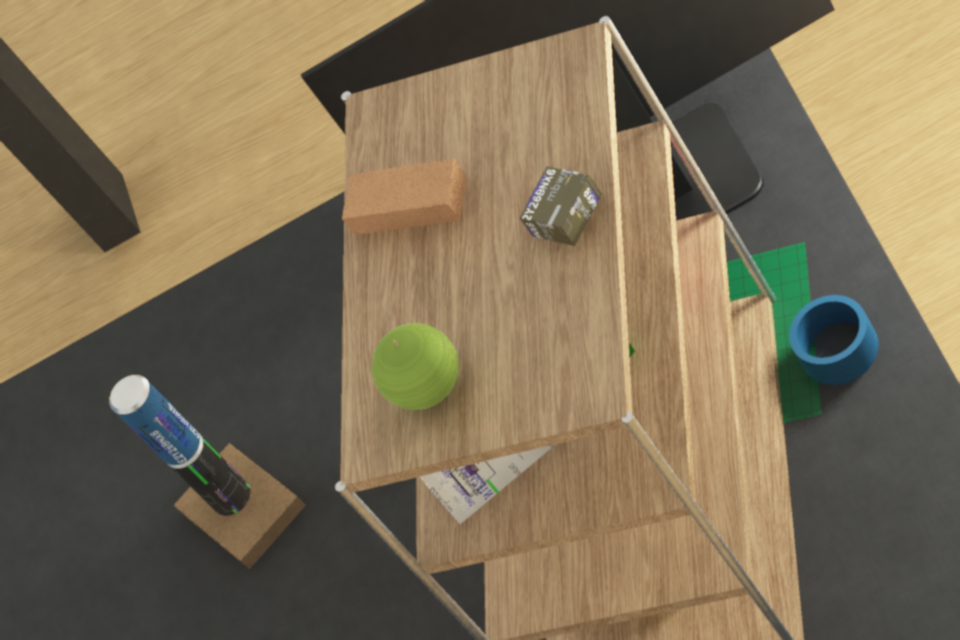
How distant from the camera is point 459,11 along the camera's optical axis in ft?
9.92

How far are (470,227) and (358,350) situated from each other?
16.9 cm

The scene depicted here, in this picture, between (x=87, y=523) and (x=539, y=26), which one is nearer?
(x=539, y=26)

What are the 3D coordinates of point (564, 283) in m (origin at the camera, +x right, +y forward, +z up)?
(0.082, 2.622, 0.036)

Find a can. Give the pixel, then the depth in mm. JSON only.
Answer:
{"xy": [215, 480], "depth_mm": 3270}

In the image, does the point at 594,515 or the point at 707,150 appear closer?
the point at 594,515

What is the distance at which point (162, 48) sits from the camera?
4811mm

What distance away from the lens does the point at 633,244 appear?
2.85 m

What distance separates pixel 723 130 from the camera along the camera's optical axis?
11.024ft

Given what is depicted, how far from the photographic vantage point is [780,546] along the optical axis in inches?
118.24

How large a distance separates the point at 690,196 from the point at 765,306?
0.21m

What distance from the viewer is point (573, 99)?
274.4 cm

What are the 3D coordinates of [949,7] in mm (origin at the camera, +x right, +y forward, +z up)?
(723, 4139, 481)

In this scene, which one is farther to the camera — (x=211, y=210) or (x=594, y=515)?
(x=211, y=210)

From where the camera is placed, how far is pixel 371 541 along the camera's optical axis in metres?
3.26

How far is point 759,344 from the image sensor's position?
3159 mm

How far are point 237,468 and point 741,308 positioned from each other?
0.67m

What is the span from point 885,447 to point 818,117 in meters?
1.19
